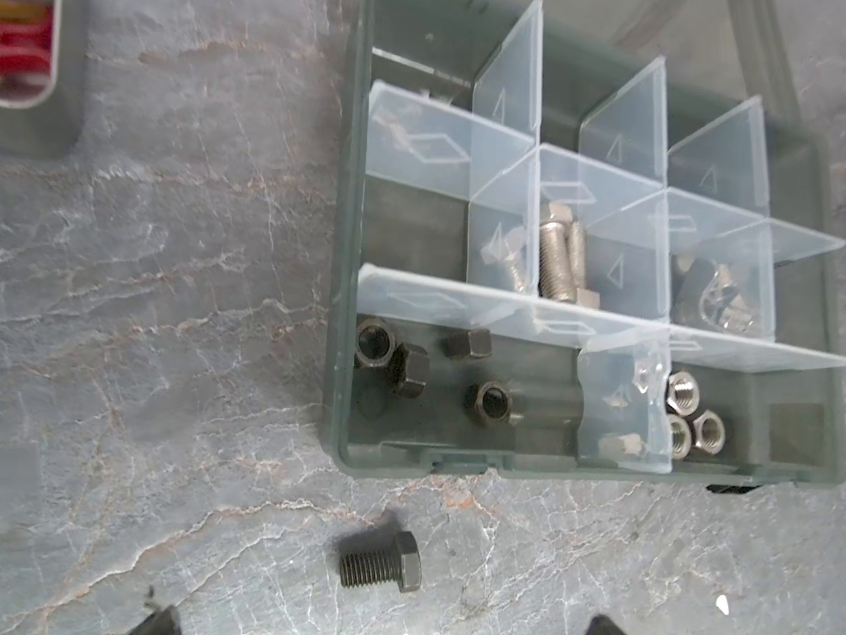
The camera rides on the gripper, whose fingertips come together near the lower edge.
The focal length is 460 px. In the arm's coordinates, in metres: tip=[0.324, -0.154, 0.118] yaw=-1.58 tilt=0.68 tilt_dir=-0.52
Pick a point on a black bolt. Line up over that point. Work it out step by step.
Black bolt: at (381, 565)
Spot straight below the gripper: (285, 532)
Offset right in the image ≈ 0.039 m
Offset up in the image ≈ -0.014 m
Image right, in the arm's axes = (cos(yaw), sin(yaw)) = (cos(-1.58), sin(-1.58)) = (-0.009, -1.000)
Image up, in the arm's axes = (-sin(yaw), cos(yaw)) = (1.000, -0.009)
Move = offset right * image right + offset up * image up = 0.039 * (-0.009, -1.000) + (-0.014) * (1.000, -0.009) = (-0.014, -0.039) m
Target = tip + move = (0.324, -0.154) + (-0.014, -0.039) = (0.310, -0.193) m
Length of the move = sqrt((-0.014)^2 + (-0.039)^2) = 0.041 m
Lined up already (within 0.02 m)? 0.041 >= 0.02, so no
